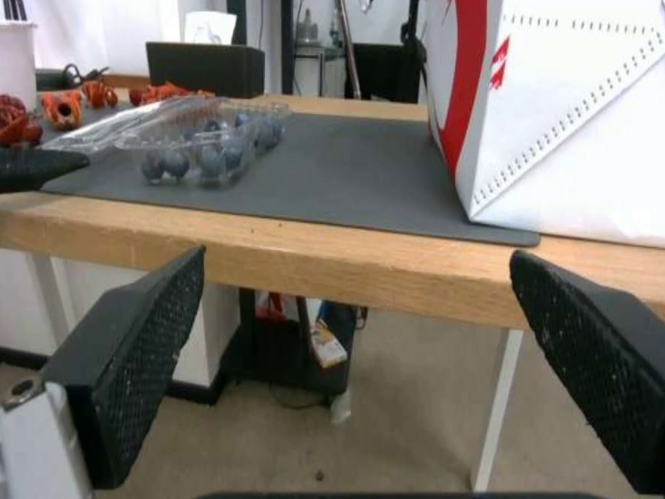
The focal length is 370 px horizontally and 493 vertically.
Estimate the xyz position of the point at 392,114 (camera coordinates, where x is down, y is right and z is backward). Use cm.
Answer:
(-18.5, 10.9, -66.9)

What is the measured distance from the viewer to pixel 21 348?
1.287m

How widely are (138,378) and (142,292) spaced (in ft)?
0.057

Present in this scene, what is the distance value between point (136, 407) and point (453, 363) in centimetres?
145.7

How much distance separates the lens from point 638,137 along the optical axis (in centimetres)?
21.9

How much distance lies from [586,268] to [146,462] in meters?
1.147

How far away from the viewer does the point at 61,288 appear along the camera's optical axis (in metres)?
1.130

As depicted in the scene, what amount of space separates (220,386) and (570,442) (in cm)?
112.1

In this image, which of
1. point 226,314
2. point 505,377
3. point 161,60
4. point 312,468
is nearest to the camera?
point 161,60

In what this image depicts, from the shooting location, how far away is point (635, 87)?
0.698ft

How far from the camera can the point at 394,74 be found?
260.4 cm

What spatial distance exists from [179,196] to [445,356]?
1.339 meters

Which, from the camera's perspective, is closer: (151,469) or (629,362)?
(629,362)

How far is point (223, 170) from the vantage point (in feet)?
0.947

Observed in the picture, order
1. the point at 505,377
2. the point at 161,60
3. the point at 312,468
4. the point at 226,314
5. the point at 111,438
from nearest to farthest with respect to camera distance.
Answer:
the point at 111,438, the point at 161,60, the point at 505,377, the point at 312,468, the point at 226,314

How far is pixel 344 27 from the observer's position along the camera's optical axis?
2478 mm

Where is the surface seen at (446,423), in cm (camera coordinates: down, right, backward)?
(42.1, 36.7, -119.5)

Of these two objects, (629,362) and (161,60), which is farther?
(161,60)

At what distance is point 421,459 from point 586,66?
3.399 feet

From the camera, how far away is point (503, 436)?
1.144m

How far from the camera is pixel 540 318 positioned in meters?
0.105

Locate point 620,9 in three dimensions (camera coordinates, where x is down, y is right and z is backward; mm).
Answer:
(-100, 160, -204)

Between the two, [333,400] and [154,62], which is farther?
[333,400]
